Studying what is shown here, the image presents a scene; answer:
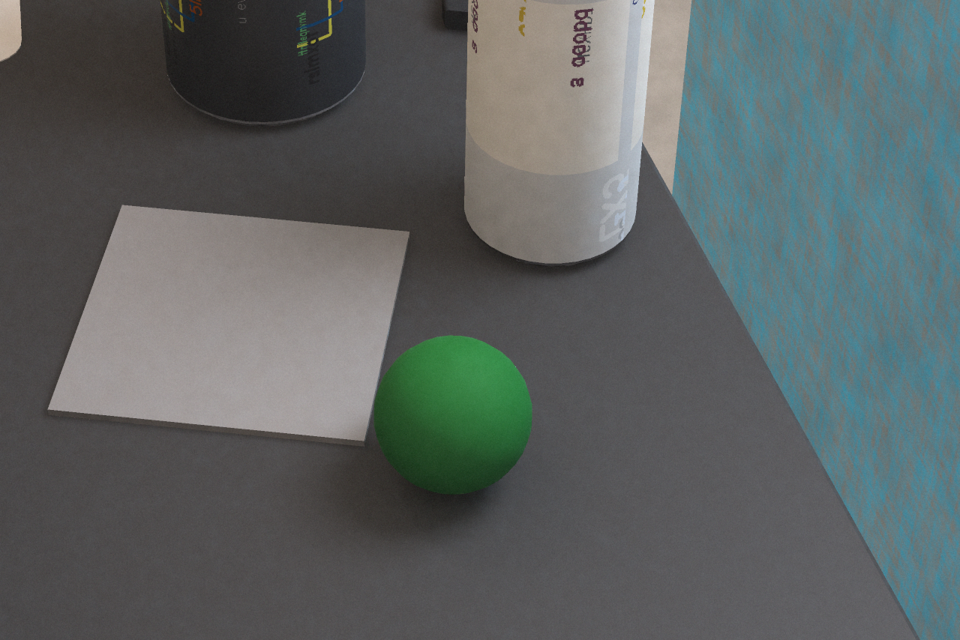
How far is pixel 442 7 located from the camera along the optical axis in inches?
30.46

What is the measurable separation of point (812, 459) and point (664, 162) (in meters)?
1.37

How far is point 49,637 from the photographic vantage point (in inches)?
22.82

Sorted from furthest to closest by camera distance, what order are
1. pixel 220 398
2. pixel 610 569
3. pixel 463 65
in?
pixel 463 65 > pixel 220 398 > pixel 610 569

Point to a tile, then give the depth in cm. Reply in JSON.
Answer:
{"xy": [235, 326], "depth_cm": 66.2}

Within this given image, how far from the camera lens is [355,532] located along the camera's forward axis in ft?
1.99

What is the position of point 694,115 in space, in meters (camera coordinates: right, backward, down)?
(0.166, -1.752, -0.158)

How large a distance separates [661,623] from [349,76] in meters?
0.23

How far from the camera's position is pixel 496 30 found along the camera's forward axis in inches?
24.87

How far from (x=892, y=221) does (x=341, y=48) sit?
30.13 inches

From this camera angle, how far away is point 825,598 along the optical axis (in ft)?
1.95

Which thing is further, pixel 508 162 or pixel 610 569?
pixel 508 162

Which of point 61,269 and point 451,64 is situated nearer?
point 61,269

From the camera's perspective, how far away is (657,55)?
2106 mm

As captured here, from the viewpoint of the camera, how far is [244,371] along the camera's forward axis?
0.65 meters

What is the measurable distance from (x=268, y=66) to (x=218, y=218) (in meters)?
0.05

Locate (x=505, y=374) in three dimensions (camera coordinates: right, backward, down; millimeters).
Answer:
(7, -599, 14)

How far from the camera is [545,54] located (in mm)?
629
